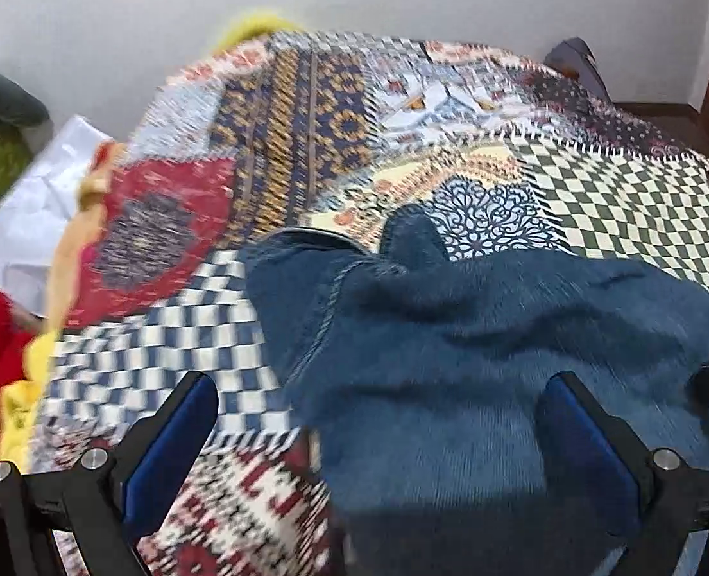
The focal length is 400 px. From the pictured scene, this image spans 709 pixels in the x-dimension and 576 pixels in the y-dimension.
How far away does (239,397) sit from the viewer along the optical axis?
0.792ft

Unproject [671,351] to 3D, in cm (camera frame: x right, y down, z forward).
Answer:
(11.6, 2.6, 11.0)

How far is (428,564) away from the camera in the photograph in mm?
104

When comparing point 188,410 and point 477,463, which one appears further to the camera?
point 477,463

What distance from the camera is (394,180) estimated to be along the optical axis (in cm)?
30.2

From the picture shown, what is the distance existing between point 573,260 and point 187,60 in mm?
1361

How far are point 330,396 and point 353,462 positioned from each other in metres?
0.03

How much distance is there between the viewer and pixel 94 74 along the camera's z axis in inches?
39.49

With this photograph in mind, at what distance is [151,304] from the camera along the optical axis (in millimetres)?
278

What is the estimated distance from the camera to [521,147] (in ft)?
0.98

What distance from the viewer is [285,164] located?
1.260 ft

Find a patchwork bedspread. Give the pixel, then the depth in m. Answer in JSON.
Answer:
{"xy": [328, 131], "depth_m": 0.399}

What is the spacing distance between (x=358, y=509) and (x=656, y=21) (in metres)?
2.06

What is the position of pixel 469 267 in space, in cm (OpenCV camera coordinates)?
(4.3, -0.7, 14.2)

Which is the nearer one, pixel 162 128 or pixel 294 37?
pixel 162 128

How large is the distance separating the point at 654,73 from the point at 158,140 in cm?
207.9

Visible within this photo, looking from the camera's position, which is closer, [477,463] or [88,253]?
[477,463]

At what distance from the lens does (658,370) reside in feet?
0.36
